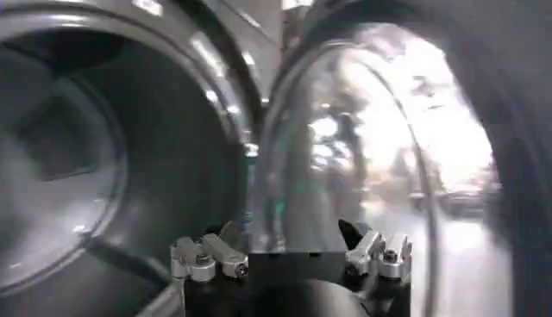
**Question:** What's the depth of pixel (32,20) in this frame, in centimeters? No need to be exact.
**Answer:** I'd estimate 28 cm.

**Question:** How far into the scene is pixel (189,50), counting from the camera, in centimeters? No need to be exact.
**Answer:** Approximately 43 cm.

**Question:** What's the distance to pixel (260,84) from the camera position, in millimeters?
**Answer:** Close to 539 mm.

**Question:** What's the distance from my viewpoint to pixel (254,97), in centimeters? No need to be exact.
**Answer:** Approximately 54 cm.

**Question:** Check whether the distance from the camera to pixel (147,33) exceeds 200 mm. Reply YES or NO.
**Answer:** YES.

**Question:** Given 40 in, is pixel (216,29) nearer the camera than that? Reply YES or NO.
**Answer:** YES.

